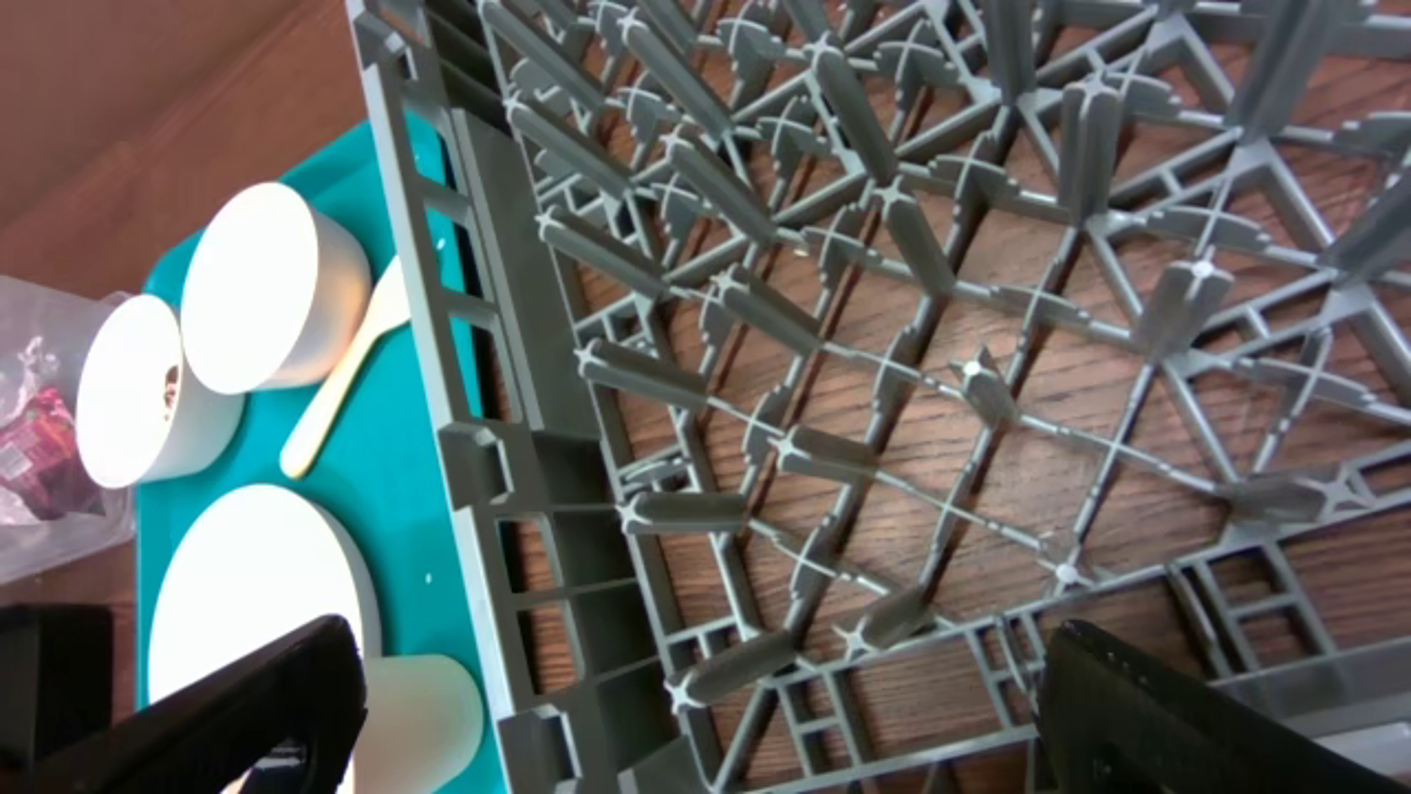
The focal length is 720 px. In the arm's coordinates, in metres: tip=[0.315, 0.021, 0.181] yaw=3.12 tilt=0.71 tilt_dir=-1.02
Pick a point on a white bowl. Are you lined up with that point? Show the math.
White bowl: pixel (276, 276)
Going straight down, the gripper lands at: (916, 560)
Gap right in the image ≈ -0.325 m
Gap up in the image ≈ 0.141 m
Image right, in the arm's axes = (cos(yaw), sin(yaw)) = (cos(3.12), sin(3.12)) = (-1.000, 0.022)
Image up, in the arm's axes = (-sin(yaw), cos(yaw)) = (-0.022, -1.000)
Move = gap right · image right + gap up · image up = -0.325 · (-1.000, 0.022) + 0.141 · (-0.022, -1.000) = (0.322, -0.148) m
New position = tip + move = (0.315, 0.021) + (0.322, -0.148) = (0.637, -0.127) m
Length of the move = √(0.322² + (-0.148)²) = 0.354 m
Lined up (within 0.02 m)? 0.354 ≥ 0.02, so no
